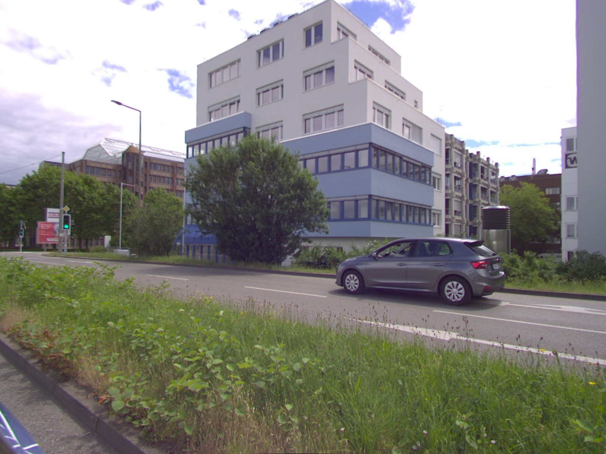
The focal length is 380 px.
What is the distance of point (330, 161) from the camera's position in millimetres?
29343

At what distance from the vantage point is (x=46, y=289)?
6603 mm

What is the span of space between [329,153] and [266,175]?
11524 millimetres

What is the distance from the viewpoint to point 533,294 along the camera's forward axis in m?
7.29

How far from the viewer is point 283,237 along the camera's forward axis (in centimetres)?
1713

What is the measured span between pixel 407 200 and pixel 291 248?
16.1m

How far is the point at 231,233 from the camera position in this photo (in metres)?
17.5

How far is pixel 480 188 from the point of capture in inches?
2542

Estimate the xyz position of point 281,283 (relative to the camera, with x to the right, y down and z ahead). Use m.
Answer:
(-0.67, 1.77, 12.13)

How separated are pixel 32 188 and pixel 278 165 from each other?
6488cm

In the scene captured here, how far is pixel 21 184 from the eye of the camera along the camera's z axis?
6557cm

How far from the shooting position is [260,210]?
17.4 m

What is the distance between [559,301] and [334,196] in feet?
68.5

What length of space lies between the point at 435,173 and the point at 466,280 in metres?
32.8

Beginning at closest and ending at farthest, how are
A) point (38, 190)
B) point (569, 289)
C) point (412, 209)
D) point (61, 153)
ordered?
point (569, 289) → point (412, 209) → point (61, 153) → point (38, 190)

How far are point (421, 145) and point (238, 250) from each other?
24.6m

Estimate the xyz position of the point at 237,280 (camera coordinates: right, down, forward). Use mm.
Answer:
(-2289, 1806, 13147)

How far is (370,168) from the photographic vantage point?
87.8ft

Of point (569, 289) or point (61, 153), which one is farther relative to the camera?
point (61, 153)

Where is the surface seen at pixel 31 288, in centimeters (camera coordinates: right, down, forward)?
(-525, 115, 725)

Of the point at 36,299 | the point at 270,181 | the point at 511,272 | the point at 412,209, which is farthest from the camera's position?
the point at 412,209

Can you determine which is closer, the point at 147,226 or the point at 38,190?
the point at 147,226

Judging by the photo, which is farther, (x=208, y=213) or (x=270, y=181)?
(x=208, y=213)
